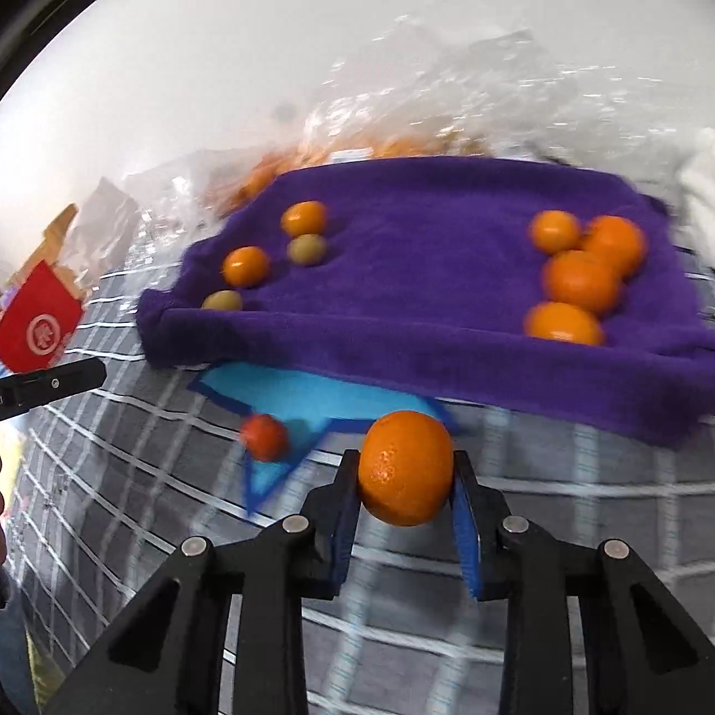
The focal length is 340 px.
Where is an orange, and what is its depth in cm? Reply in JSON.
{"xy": [405, 465], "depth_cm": 9.7}
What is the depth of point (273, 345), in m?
0.17
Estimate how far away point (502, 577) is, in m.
0.06
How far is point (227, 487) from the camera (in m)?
0.15
